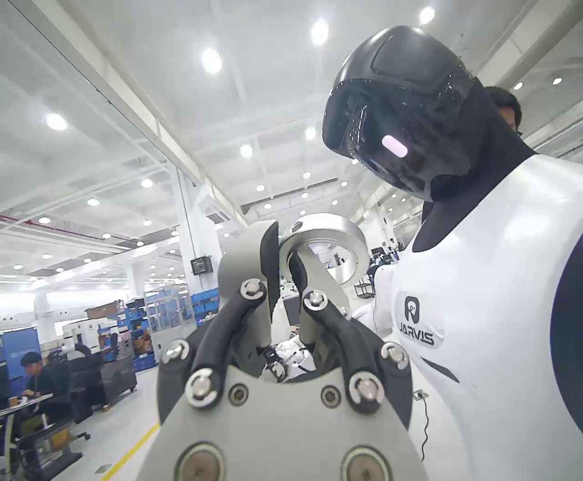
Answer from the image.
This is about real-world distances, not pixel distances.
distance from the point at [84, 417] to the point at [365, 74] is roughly 5.1 m
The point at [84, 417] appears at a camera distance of 3.0 m.
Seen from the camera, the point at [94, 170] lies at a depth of 5.3 m.
